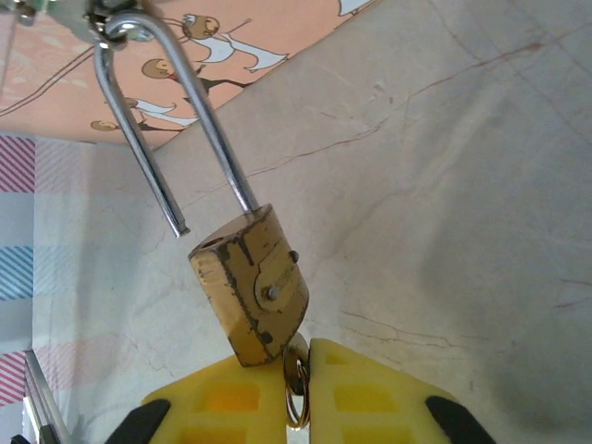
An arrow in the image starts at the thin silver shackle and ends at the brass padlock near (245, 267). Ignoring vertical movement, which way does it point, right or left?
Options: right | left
right
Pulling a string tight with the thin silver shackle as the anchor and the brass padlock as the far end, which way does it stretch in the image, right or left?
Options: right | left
right
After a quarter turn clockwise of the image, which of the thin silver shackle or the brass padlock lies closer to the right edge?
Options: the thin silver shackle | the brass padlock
the thin silver shackle
